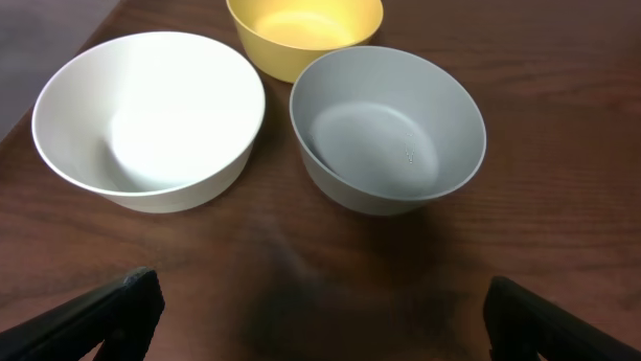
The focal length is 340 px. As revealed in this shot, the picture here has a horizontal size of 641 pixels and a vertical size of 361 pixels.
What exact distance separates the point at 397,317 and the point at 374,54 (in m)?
0.168

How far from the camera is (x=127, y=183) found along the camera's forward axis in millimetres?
206

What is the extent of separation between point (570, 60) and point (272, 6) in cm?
29.8

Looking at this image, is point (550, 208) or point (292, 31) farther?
point (292, 31)

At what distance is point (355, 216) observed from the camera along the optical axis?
21.5 cm

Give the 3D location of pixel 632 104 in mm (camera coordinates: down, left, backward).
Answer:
(-71, -289, -313)

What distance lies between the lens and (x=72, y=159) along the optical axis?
187 mm

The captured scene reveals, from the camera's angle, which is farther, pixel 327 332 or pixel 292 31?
pixel 292 31

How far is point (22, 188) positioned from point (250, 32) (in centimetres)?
16.9

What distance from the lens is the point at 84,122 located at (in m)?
0.202

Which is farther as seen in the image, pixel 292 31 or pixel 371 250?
pixel 292 31

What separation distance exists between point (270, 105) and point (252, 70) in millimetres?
54

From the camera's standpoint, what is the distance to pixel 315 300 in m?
0.186

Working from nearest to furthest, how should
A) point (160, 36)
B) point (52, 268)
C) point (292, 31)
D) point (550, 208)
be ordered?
1. point (52, 268)
2. point (160, 36)
3. point (550, 208)
4. point (292, 31)

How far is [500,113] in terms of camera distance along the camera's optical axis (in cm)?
28.3

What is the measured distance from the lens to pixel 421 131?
0.828ft

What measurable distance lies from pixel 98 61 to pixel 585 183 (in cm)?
34.6

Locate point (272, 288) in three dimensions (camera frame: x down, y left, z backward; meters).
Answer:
(0.059, 0.026, -0.186)

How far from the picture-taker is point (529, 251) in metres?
0.218

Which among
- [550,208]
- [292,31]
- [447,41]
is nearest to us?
[550,208]

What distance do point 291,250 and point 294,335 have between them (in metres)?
0.046

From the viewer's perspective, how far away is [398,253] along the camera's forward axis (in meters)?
0.206

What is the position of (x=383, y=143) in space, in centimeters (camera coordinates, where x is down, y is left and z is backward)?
(-2.7, -4.6, -24.8)
